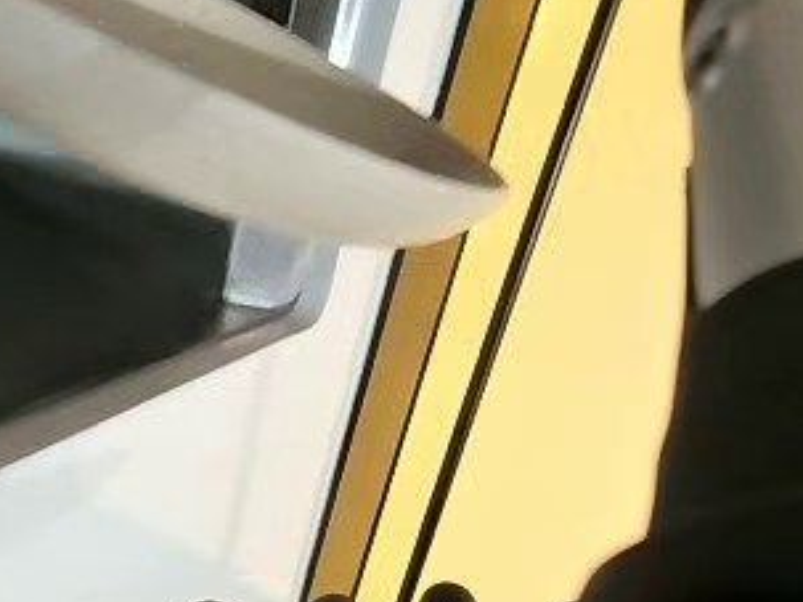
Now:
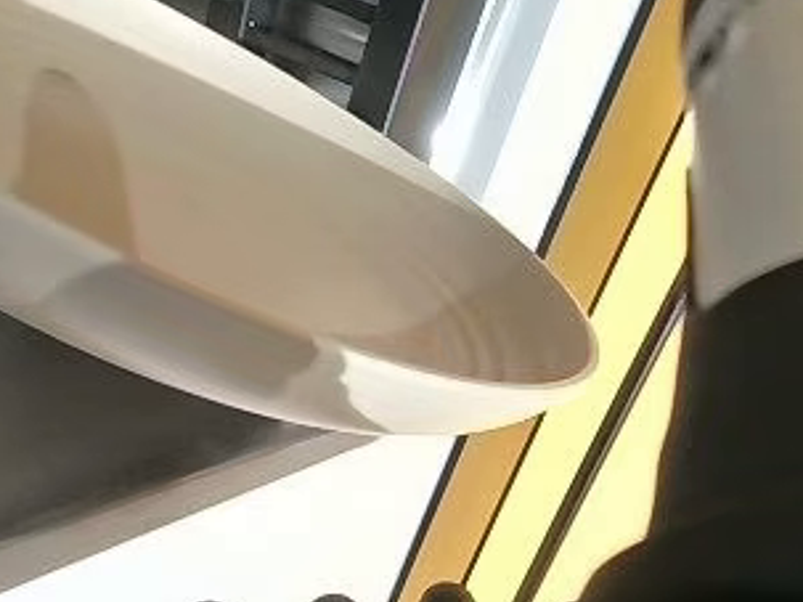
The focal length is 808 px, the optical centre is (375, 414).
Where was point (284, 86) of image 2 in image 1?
out of view
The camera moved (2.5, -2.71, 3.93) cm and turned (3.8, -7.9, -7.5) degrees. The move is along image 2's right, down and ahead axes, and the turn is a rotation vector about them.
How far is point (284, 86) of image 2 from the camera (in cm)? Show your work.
Match in image 1: out of view, so can't triangulate
Depth ≈ 27.6 cm
